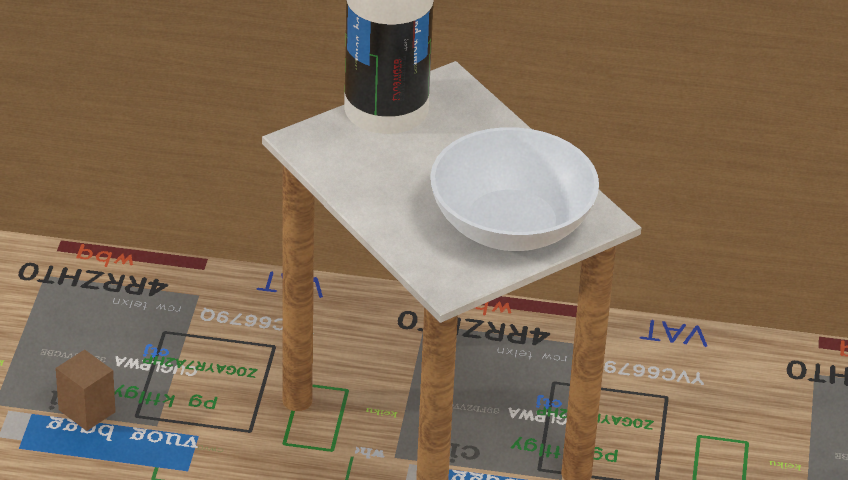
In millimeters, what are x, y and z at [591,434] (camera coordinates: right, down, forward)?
(118, 137, 1930)

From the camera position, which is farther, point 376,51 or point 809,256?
point 809,256

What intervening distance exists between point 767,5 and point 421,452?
1.989m

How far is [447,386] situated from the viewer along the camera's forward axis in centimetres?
179.8

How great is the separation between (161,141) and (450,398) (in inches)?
66.77

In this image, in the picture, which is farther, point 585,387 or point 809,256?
point 809,256

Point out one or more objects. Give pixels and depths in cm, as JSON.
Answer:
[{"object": "block", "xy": [85, 390], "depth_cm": 195.8}]

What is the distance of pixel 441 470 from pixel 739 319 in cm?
143.6

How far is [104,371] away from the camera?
1971mm

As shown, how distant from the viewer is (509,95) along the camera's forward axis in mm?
3549

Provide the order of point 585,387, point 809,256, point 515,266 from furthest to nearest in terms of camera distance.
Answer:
1. point 809,256
2. point 585,387
3. point 515,266

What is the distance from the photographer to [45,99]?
3509mm

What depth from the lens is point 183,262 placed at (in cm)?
212.7

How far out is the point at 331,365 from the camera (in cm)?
204.5

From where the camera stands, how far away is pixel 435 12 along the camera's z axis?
12.076 feet

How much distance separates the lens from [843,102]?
3561mm

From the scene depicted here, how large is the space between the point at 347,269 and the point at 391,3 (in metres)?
1.497

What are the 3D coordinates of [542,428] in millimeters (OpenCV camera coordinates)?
(87, 138, 2002)
